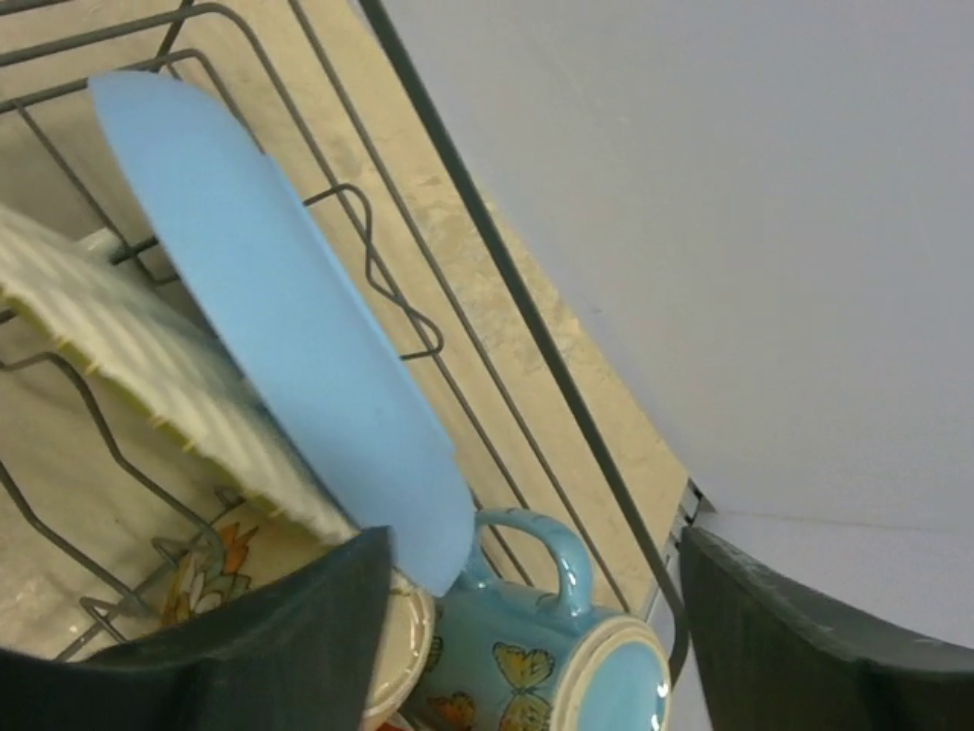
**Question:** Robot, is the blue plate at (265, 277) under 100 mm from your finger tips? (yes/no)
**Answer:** yes

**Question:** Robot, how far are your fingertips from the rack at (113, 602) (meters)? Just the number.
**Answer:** 0.218

